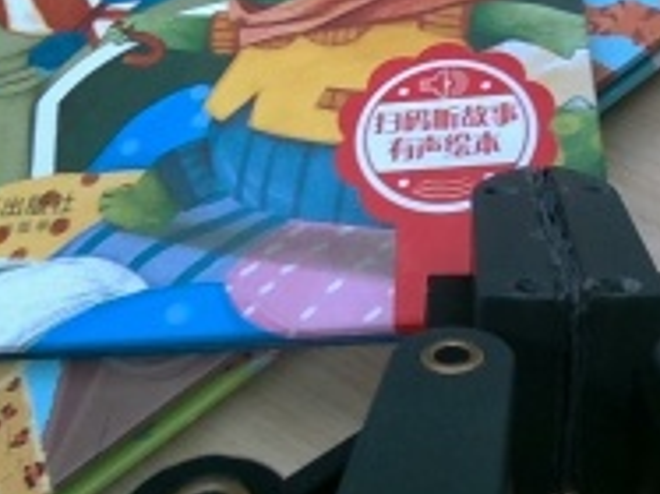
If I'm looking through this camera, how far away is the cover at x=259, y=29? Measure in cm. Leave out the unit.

14.8

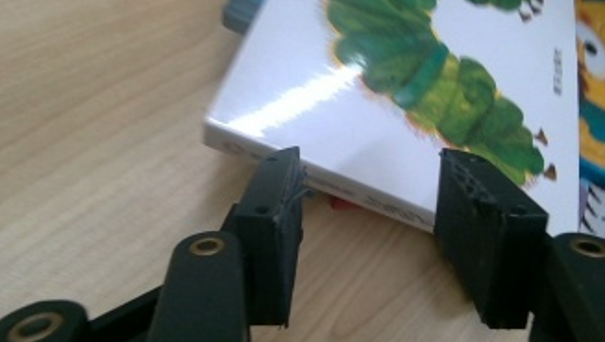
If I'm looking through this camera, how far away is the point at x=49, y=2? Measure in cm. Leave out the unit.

16.7

